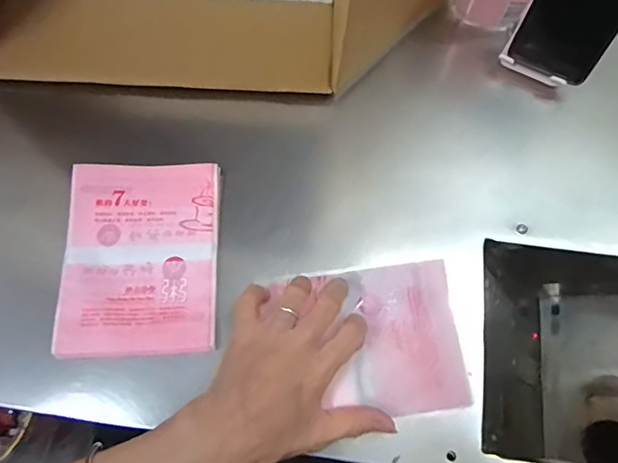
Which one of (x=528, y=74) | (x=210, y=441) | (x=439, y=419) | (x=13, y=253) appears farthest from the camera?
(x=13, y=253)

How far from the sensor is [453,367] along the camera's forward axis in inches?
14.70

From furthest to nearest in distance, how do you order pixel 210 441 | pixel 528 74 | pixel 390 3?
pixel 528 74
pixel 390 3
pixel 210 441

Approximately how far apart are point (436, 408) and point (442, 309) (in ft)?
0.252

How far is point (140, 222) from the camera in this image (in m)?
0.413

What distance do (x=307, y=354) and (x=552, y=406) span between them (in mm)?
335

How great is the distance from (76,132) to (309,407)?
1.473 ft

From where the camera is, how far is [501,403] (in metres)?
0.439

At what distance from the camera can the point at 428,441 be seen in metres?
0.357

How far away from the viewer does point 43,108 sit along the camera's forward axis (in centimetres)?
51.0

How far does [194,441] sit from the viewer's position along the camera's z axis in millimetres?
311

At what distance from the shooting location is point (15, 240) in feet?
2.918

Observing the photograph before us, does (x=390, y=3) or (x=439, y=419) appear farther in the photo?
(x=390, y=3)

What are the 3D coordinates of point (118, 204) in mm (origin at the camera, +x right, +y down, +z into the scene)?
(-166, -23, 414)

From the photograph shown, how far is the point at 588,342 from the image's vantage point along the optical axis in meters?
0.512

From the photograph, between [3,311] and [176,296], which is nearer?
[176,296]

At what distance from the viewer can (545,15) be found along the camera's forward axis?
52.2 cm

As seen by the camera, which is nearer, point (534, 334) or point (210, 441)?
point (210, 441)

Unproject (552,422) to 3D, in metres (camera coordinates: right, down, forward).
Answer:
(0.261, 0.204, 0.507)

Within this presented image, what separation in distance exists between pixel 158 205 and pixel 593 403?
475 mm

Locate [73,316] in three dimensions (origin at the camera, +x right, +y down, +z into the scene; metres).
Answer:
(-0.187, 0.068, 0.377)

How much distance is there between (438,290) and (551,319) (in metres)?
0.237

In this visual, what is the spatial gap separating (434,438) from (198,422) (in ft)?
0.576
